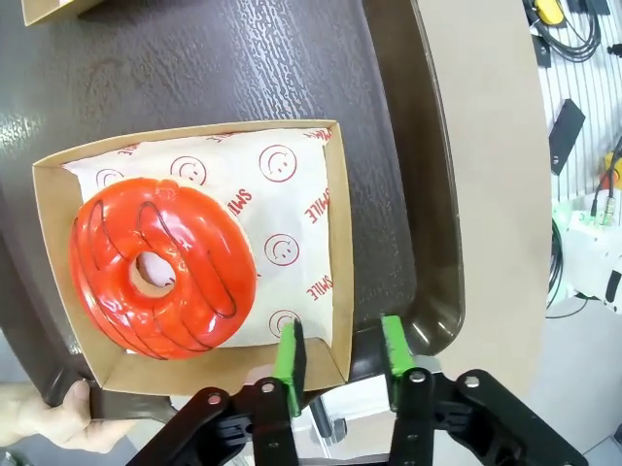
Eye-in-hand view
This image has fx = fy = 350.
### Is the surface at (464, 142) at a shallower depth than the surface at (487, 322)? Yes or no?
Yes

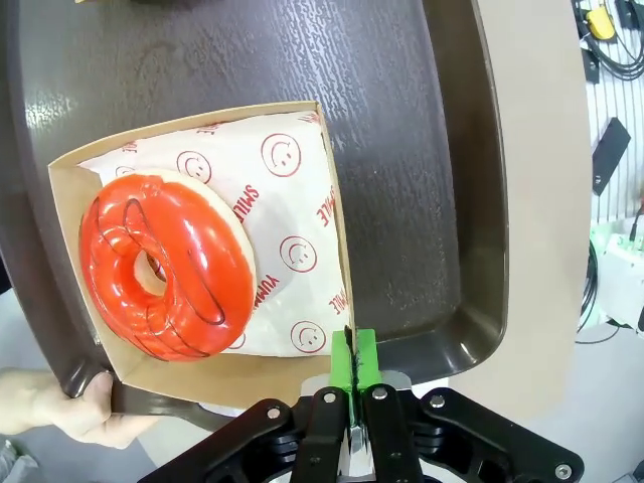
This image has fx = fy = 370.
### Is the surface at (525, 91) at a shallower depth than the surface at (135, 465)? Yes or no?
Yes

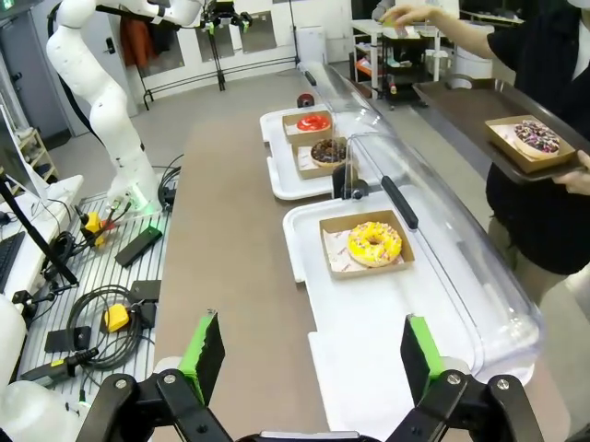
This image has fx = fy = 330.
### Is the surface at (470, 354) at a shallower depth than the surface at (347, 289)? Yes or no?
Yes

